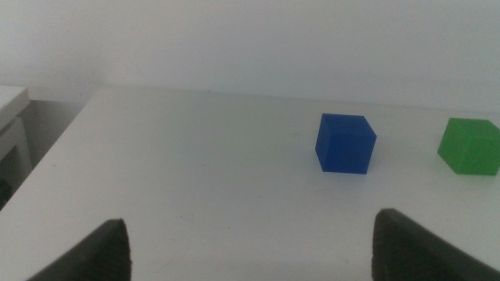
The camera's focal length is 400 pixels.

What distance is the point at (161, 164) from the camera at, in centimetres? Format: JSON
{"estimate_cm": 46.0}
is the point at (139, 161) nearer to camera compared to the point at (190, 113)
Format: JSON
{"estimate": true}
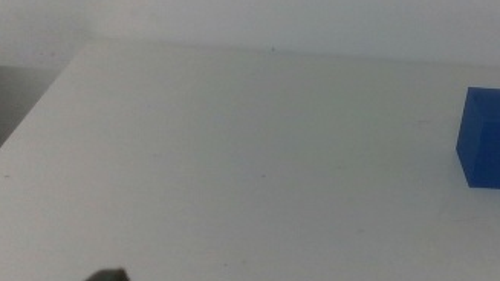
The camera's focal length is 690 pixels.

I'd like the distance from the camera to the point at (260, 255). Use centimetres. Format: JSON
{"estimate_cm": 39.4}
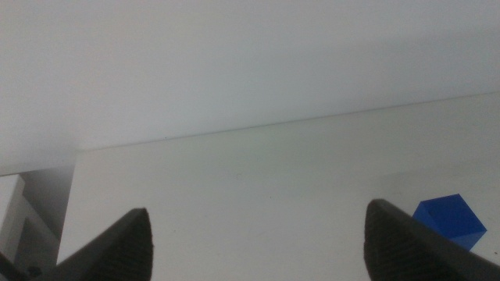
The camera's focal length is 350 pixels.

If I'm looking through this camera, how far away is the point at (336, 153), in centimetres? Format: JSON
{"estimate_cm": 66.9}
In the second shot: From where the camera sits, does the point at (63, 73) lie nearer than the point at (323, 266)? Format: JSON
{"estimate": false}
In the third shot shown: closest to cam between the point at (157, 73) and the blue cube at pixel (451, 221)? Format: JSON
{"estimate": "blue cube at pixel (451, 221)"}
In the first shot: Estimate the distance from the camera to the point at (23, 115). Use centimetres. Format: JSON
{"estimate_cm": 67.8}
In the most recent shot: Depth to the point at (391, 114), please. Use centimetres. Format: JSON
{"estimate_cm": 74.1}
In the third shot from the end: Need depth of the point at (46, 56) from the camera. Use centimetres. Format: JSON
{"estimate_cm": 62.9}
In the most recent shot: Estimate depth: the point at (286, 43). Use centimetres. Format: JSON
{"estimate_cm": 60.1}
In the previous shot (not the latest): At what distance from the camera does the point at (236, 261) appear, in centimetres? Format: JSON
{"estimate_cm": 38.9}
